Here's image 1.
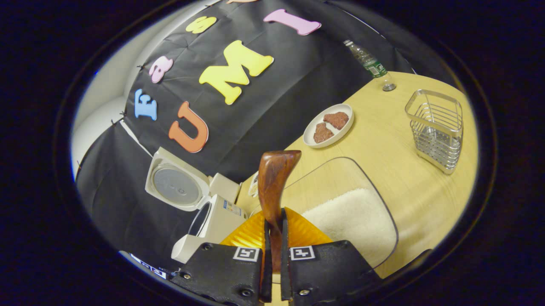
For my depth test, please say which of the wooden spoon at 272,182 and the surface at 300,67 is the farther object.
The surface at 300,67.
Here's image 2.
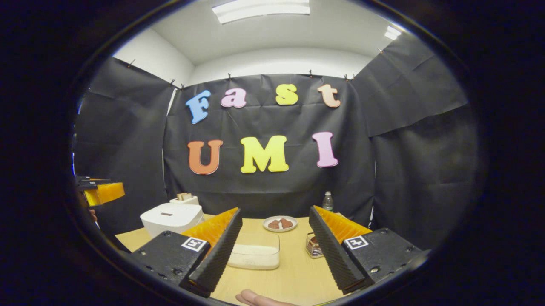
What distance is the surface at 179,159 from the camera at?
Roughly 92.2 centimetres.
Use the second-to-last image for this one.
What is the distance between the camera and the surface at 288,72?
Roughly 53.8 centimetres.
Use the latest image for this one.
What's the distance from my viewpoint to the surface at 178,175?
Roughly 90.2 centimetres.
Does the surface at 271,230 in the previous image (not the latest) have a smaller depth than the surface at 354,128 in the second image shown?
Yes.
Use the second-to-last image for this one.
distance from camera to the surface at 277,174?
Roughly 9.9 centimetres.
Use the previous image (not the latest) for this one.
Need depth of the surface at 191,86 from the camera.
Roughly 58.6 centimetres.
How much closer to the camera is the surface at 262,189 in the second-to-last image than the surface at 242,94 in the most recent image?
98.2 centimetres.
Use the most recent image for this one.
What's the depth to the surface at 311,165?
Roughly 100.1 centimetres.
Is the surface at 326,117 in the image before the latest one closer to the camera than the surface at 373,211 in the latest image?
Yes.
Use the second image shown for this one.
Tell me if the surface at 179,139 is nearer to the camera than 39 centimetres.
No.
